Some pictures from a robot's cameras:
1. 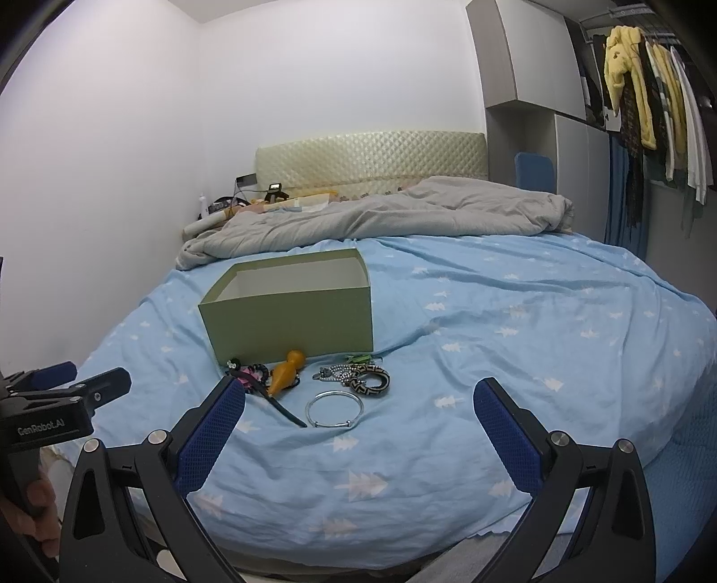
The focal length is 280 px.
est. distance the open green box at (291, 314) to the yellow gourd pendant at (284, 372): 0.077 m.
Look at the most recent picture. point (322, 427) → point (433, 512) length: 0.146 m.
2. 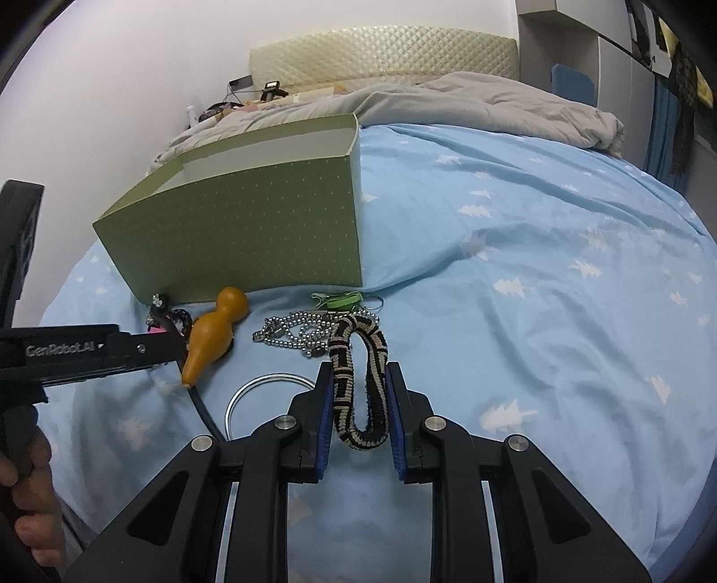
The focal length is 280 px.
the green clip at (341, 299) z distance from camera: 0.197 m.
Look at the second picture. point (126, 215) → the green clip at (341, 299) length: 0.189 m.
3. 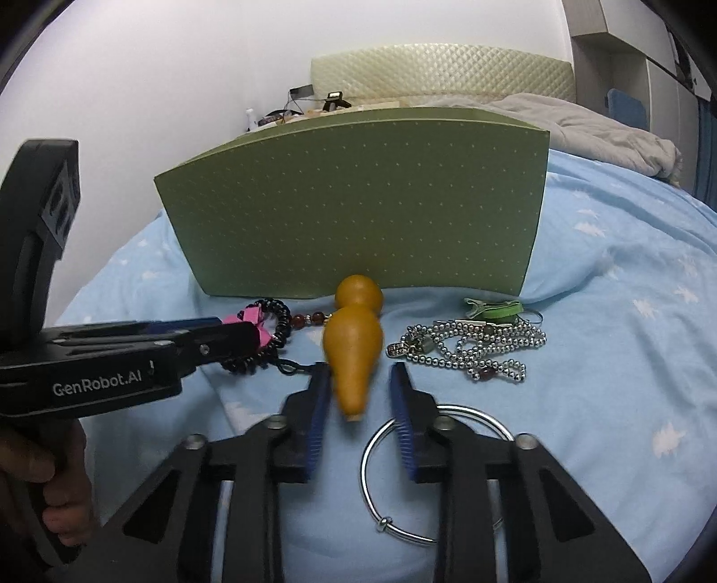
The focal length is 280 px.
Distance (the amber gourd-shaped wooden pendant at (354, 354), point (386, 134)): 0.098 m.
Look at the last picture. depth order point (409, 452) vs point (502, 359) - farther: Point (502, 359).
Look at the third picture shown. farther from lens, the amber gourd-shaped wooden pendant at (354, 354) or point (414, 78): Point (414, 78).
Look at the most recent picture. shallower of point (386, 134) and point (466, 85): Point (386, 134).
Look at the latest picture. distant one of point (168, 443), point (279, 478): Point (168, 443).
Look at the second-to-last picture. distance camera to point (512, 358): 0.148 m.
